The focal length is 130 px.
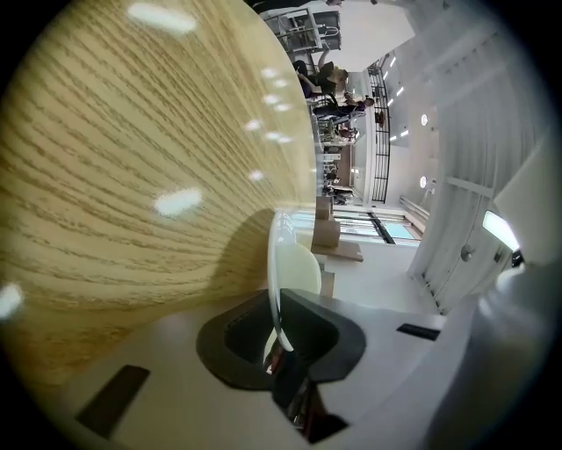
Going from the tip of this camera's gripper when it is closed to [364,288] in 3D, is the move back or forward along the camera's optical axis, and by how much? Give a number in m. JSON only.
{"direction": "forward", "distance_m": 1.850}

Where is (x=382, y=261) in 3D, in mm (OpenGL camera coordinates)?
(2281, -782, -2422)

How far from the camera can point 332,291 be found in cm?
203.4

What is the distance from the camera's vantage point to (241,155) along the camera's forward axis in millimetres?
93

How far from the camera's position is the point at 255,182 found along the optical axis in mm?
115

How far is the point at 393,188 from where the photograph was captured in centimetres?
559.1

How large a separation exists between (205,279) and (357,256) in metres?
2.956

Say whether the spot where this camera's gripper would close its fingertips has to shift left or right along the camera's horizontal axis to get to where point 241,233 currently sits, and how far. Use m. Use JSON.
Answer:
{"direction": "left", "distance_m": 0.039}

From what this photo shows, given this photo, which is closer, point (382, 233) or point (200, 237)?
point (200, 237)

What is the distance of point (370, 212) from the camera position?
550.6 cm

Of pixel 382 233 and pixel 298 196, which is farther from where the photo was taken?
pixel 382 233

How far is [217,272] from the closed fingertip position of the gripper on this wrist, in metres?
0.060

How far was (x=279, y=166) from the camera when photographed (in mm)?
156

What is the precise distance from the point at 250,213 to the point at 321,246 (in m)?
2.860

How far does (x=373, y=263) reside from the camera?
2.421 m

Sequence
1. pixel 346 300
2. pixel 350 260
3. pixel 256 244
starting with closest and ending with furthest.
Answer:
pixel 256 244, pixel 346 300, pixel 350 260

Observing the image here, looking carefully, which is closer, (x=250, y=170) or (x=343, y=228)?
(x=250, y=170)

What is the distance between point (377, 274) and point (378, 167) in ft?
20.293

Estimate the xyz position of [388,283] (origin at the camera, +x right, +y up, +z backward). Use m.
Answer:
(2.042, -1.069, -1.927)

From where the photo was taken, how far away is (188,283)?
0.216 feet

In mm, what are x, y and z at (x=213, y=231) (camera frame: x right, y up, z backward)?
(-42, -4, -81)

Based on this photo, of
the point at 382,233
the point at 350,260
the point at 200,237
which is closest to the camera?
the point at 200,237

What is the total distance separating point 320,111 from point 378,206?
5.527 m

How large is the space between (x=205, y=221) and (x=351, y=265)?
9.698ft

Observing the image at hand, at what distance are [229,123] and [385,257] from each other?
3.541 metres

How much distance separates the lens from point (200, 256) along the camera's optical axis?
7.3 centimetres

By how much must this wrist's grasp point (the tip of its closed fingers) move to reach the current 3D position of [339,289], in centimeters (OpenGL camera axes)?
(104.9, -105.2, -194.1)
